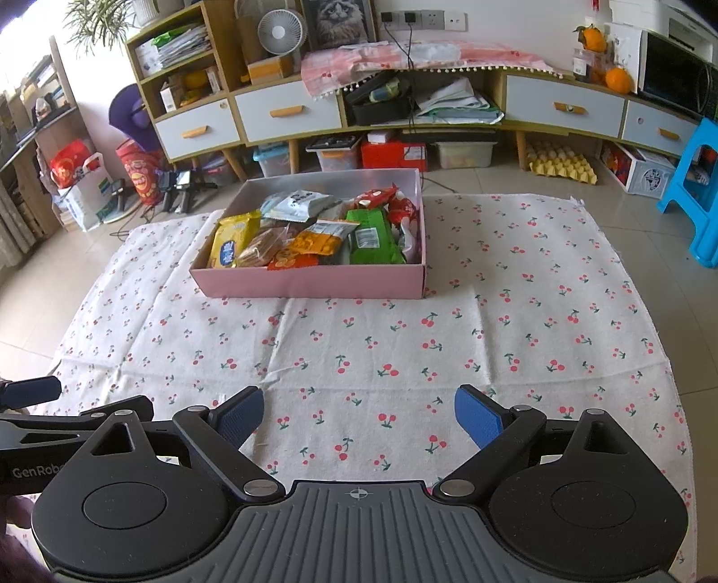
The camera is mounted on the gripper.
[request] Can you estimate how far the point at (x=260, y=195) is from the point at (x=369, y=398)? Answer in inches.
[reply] 13.6 in
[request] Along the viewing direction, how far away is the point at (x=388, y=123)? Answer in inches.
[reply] 39.0 in
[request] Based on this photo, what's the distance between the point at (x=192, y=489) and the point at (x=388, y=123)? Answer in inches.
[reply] 45.4 in
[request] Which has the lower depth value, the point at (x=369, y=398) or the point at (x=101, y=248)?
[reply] the point at (x=369, y=398)
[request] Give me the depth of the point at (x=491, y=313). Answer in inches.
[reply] 12.2 in
